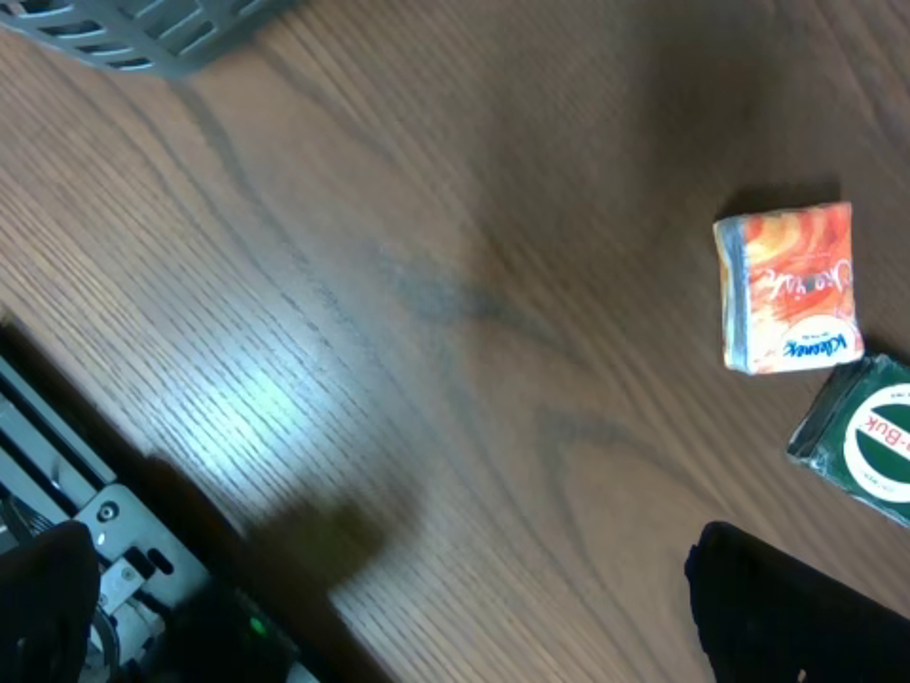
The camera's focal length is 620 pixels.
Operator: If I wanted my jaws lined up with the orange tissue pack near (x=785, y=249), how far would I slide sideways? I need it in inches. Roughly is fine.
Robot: right 7 inches
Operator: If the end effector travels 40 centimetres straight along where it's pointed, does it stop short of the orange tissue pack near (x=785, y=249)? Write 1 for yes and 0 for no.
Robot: 0
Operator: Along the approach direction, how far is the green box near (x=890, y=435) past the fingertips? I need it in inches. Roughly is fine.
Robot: 6 inches
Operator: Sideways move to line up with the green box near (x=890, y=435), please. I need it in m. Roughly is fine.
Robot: right 0.23 metres
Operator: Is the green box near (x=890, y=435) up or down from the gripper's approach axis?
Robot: down
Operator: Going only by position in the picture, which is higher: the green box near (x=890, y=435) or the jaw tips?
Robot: the green box near (x=890, y=435)
